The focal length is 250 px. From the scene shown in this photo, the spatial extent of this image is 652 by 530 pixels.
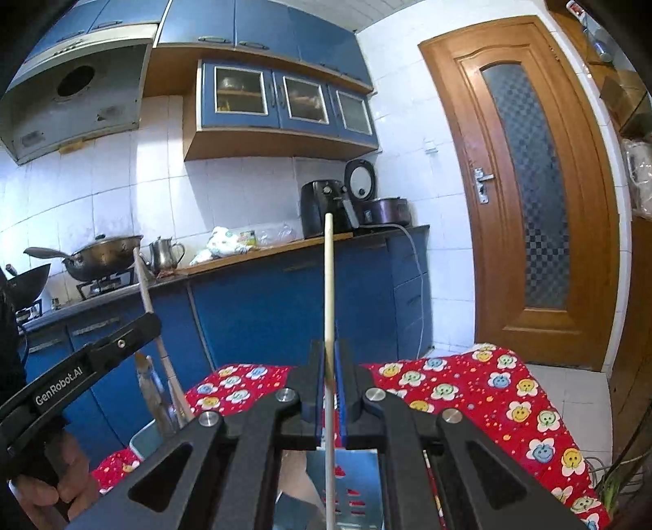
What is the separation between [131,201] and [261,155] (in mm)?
725

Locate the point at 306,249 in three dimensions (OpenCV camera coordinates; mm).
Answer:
(-67, -112, 821)

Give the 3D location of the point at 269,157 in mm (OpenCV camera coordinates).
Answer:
(-320, -710, 1255)

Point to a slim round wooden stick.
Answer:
[328, 285]

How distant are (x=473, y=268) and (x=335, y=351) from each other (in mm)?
1347

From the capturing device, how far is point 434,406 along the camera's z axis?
271mm

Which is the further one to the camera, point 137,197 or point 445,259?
point 445,259

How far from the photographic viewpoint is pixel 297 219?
1.396m

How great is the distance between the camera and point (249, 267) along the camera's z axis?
2.281 feet

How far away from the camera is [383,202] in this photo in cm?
125.6

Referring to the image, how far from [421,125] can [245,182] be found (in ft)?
3.442

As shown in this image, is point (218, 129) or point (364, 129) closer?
point (218, 129)

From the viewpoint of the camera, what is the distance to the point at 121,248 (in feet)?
1.895

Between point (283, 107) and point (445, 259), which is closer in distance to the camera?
point (283, 107)

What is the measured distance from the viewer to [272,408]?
0.071 metres

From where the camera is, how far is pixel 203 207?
1.052 m

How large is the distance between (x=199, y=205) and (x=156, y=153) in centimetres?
35.8

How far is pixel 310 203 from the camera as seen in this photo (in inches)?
45.65
